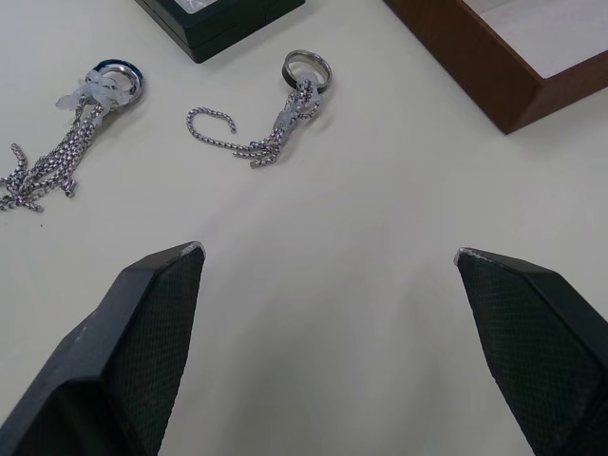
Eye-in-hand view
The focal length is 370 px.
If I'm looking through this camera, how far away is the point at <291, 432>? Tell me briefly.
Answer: The range from the camera to the point at <291, 432> is 10 centimeters.
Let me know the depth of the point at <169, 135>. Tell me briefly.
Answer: The point at <169, 135> has a depth from the camera of 16 centimeters.
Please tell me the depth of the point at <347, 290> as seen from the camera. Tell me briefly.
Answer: Seen from the camera, the point at <347, 290> lies at a depth of 13 centimeters.
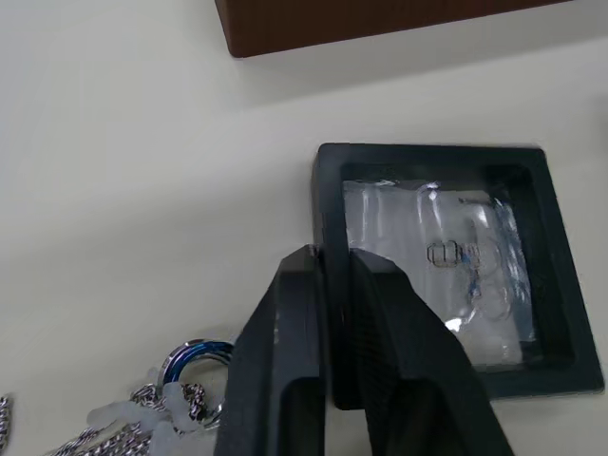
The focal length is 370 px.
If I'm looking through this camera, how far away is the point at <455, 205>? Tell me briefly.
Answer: The range from the camera to the point at <455, 205> is 11 centimeters.
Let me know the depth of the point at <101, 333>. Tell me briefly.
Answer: The point at <101, 333> has a depth from the camera of 10 centimeters.
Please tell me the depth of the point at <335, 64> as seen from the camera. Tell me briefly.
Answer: Seen from the camera, the point at <335, 64> lies at a depth of 13 centimeters.
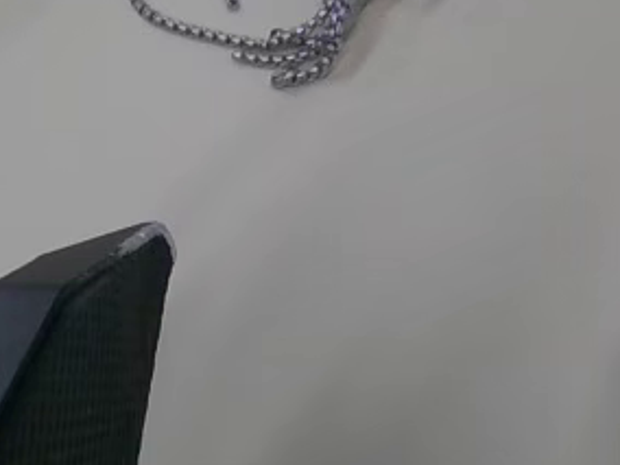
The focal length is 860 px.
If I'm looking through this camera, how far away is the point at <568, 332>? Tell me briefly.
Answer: The range from the camera to the point at <568, 332> is 13 centimeters.
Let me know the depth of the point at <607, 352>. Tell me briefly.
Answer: The point at <607, 352> has a depth from the camera of 13 centimeters.
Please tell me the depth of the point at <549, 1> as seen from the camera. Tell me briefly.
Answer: Seen from the camera, the point at <549, 1> lies at a depth of 16 centimeters.
